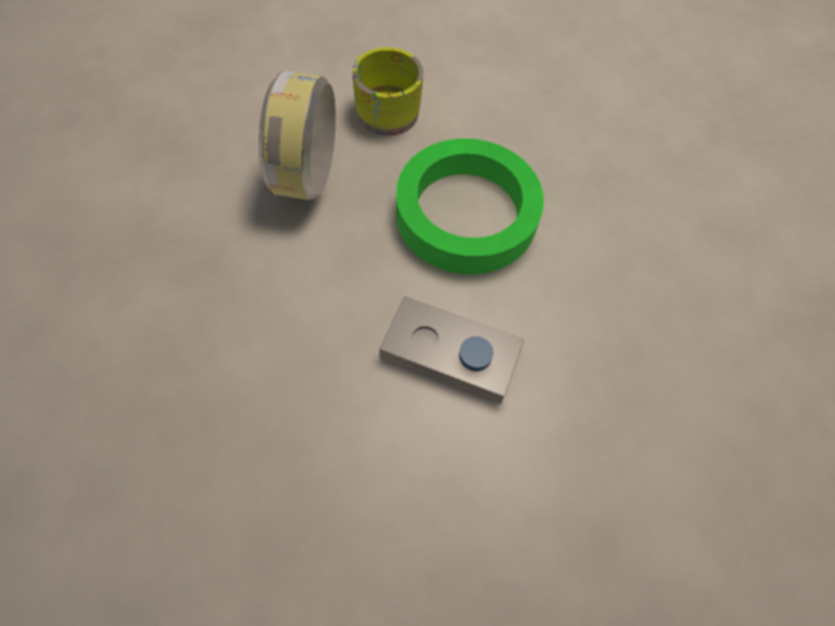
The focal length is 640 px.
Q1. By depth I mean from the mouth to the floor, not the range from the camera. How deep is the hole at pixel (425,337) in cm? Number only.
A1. 0.4

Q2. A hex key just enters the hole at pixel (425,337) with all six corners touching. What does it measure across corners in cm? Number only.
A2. 1.7

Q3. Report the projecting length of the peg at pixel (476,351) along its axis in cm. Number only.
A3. 0.7

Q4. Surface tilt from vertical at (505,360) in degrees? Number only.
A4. 90

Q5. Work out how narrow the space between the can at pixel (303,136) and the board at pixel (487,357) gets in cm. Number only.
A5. 9.8

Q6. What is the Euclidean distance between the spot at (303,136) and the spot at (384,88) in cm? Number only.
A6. 14.7

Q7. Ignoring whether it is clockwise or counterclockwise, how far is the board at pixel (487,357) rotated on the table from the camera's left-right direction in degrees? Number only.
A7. 22

